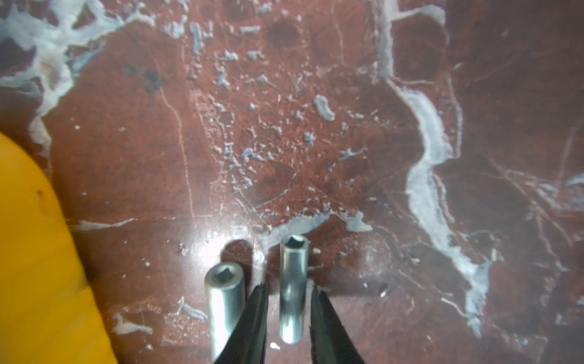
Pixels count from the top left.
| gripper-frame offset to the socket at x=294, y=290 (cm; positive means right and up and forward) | 0.2, 0.9, -0.4 |
